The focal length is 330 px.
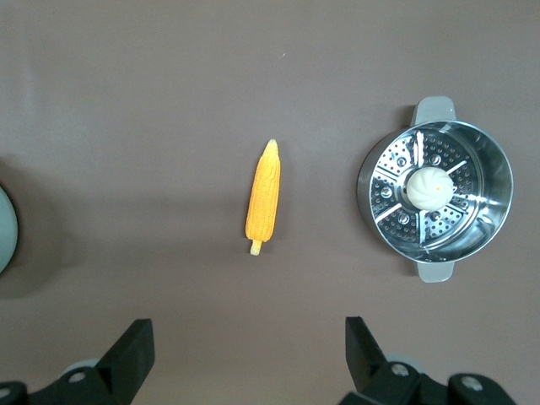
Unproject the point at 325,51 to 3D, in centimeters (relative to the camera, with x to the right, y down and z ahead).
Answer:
(9.3, -26.5, 56.6)

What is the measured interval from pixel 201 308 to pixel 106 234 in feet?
0.742

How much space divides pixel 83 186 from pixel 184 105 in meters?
0.240

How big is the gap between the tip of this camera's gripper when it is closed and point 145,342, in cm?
5.0

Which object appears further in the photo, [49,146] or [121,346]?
[49,146]

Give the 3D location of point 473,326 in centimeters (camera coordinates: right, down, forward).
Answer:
(39.3, 24.0, 63.0)

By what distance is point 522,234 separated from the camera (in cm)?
60.7

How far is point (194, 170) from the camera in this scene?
0.593 meters

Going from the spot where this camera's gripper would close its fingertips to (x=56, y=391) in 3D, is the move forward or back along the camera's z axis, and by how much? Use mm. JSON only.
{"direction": "back", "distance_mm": 66}

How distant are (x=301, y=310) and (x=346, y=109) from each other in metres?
0.384

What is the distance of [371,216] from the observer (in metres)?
0.528

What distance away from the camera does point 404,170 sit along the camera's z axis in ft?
1.946

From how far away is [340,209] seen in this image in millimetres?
603

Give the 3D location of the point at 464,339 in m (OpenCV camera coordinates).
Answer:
(0.377, 0.266, 0.634)

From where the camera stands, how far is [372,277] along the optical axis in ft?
2.030

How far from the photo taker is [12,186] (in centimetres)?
59.7

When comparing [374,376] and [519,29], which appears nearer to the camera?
[374,376]

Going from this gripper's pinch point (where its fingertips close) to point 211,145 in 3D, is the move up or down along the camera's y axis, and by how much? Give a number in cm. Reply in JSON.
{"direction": "up", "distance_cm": 16.5}

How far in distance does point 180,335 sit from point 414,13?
0.725 metres

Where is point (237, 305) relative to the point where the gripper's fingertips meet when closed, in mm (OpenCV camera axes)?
(-55, 134, 460)

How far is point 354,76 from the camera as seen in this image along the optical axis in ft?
1.875

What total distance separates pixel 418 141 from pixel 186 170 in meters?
0.423

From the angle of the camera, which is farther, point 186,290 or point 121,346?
point 186,290

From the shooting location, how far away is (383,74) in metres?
0.571

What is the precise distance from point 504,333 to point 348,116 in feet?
1.704
